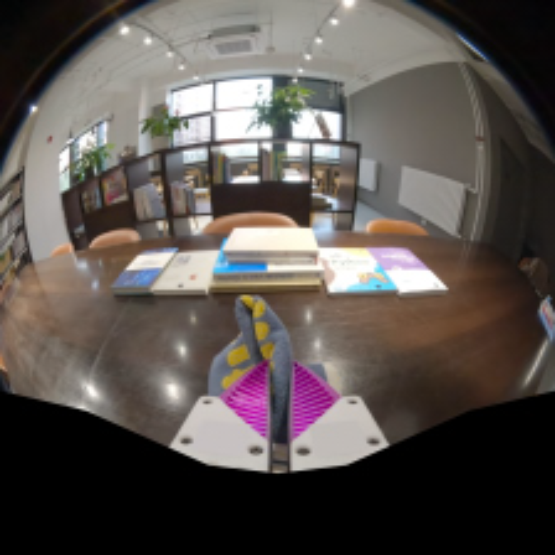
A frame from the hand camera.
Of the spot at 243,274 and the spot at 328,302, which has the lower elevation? The spot at 328,302.
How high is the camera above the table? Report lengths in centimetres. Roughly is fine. 30cm.
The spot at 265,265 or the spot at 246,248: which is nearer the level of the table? The spot at 265,265.
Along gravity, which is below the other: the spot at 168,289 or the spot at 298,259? The spot at 168,289.
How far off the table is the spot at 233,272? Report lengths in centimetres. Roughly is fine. 5cm.
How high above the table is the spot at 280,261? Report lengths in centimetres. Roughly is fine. 6cm.
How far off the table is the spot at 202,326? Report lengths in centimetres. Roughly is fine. 0cm.
